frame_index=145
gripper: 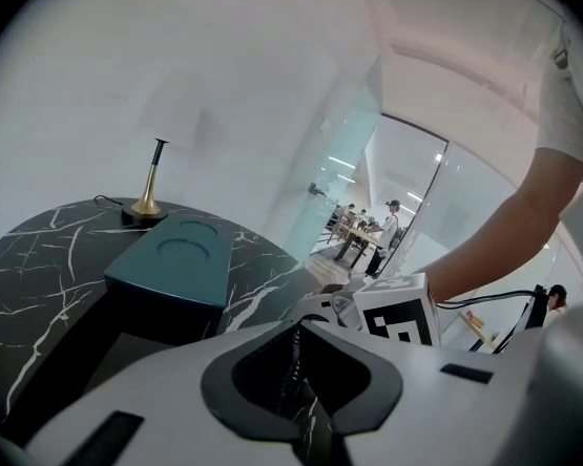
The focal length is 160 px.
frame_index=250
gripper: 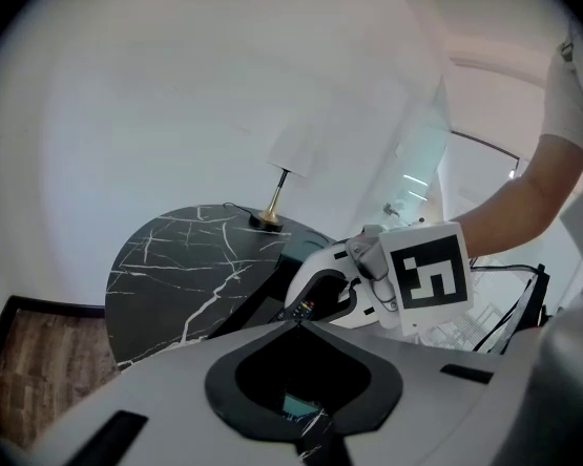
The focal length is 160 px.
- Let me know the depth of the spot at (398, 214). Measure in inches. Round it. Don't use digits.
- fifty-two inches
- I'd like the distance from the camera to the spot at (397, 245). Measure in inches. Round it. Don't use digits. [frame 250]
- four inches
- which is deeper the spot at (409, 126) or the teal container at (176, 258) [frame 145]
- the spot at (409, 126)
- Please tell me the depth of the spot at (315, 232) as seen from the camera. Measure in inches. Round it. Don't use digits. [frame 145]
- sixty-three inches
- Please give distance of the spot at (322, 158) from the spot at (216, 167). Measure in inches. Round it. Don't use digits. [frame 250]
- twenty inches
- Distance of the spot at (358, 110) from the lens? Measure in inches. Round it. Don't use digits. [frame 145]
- forty-six inches
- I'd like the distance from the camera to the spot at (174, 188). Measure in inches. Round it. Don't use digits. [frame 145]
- twenty inches
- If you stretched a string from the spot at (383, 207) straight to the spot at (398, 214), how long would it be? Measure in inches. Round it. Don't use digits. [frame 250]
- twelve inches
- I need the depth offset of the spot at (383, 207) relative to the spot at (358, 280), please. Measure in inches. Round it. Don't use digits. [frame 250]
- forty inches
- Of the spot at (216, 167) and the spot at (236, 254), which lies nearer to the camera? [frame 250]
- the spot at (236, 254)
